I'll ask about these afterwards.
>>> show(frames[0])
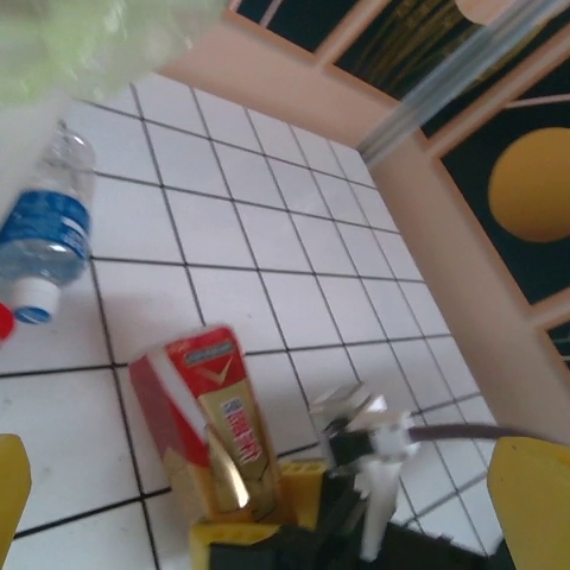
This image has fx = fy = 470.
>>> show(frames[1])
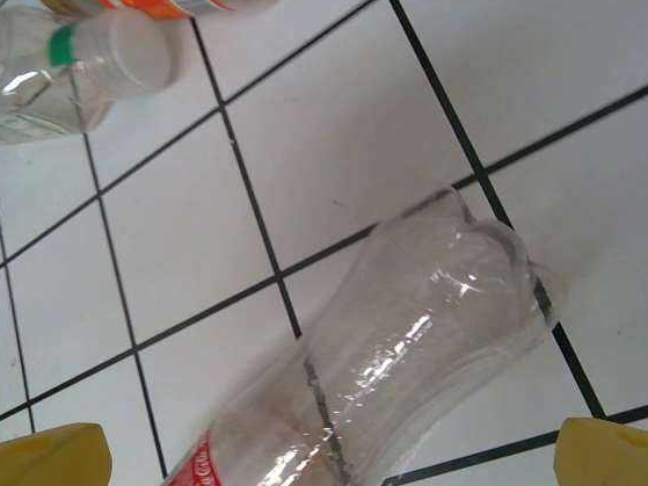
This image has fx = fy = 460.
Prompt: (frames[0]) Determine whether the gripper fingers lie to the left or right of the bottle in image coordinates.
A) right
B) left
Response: A

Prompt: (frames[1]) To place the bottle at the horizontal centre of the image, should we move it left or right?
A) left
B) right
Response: B

